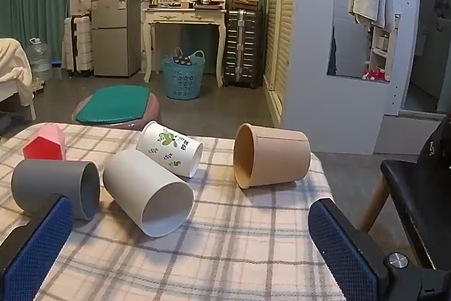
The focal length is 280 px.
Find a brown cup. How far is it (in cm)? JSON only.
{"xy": [267, 156], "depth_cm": 34.3}
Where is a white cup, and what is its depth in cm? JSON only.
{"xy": [152, 187], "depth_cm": 27.4}
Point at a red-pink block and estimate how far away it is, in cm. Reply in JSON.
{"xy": [48, 141], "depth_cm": 37.4}
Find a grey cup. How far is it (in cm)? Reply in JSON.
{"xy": [35, 179], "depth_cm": 28.5}
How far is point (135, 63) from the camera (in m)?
2.905
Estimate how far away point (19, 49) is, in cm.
153.2
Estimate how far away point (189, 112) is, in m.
2.008
